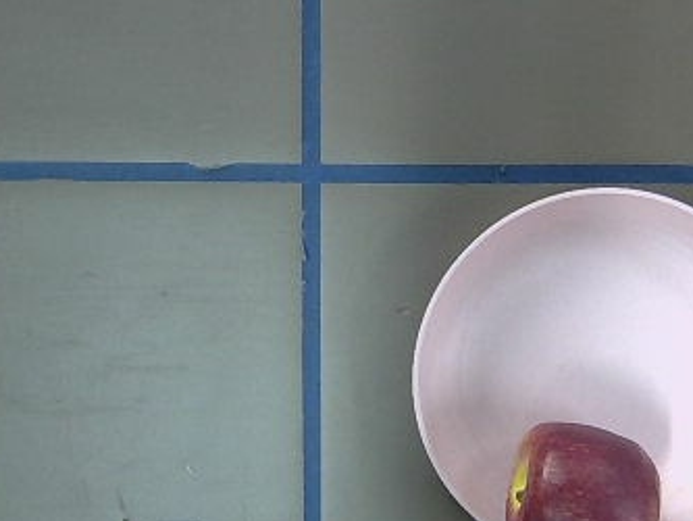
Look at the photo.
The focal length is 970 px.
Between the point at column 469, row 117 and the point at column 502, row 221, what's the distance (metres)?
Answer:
0.062 m
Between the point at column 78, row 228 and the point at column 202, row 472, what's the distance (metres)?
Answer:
0.147 m
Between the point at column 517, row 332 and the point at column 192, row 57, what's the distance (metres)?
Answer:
0.222 m
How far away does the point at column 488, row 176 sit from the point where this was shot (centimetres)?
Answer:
51.5 cm
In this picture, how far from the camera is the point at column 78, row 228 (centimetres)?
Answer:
52.8 cm
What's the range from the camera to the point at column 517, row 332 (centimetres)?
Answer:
51.7 cm
